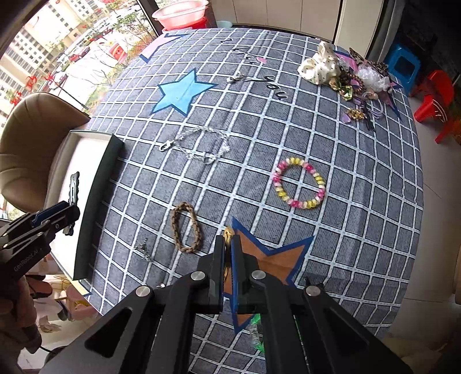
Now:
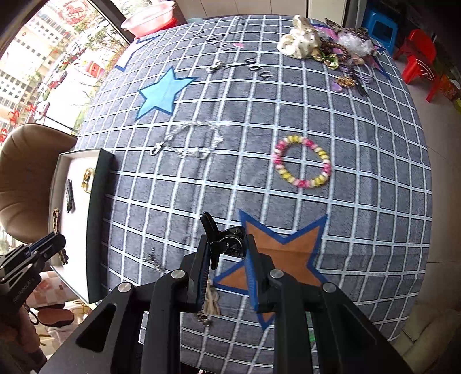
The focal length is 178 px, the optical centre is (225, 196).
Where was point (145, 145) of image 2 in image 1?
[155, 140]
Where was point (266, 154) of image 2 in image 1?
[267, 170]
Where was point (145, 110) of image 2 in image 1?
[162, 105]
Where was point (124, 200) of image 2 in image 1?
[126, 188]
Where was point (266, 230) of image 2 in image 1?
[254, 240]
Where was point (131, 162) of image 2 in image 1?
[139, 153]
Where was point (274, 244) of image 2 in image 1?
[259, 254]
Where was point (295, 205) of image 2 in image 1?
[285, 222]
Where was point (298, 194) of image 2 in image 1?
[289, 212]
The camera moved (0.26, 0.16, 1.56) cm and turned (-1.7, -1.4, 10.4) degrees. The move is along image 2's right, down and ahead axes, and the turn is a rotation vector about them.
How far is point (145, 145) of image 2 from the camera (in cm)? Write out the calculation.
Match in image 1: (155, 140)
Lens distortion: too large to triangulate
Depth by eye ≈ 25.8 cm
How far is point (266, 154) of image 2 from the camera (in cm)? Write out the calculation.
Match in image 1: (267, 170)
Lens distortion: small
With the camera's turn undone = (267, 170) rotated by (1.7, 1.4, -10.4) degrees = (266, 157)
Parallax in y = 157 - 154 = 3 px, too small to triangulate
Depth by eye ≈ 21.3 cm
